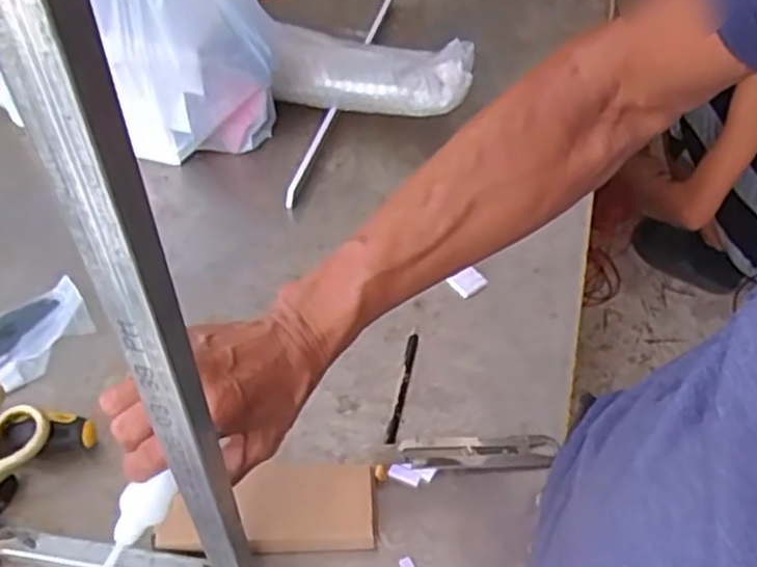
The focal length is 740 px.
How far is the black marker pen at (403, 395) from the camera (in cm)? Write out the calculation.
Edge pixels: (415, 333), (389, 447)
Physical span across the view ≈ 10.0 cm
Apparent span = √((415 - 389)² + (447 - 333)²) = 117 px
Distance = focal length · physical span / apparent span = 740 · 10.0 / 117 = 63.2 cm
